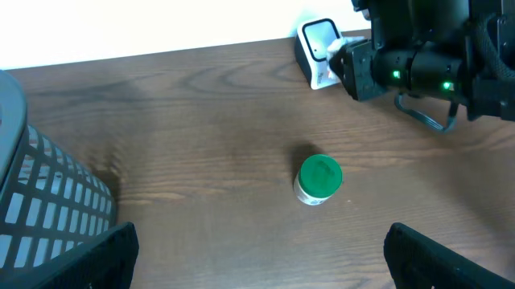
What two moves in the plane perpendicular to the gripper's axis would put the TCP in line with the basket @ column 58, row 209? Left by 224 mm, down by 120 mm.
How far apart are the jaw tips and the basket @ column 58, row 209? 298 mm.
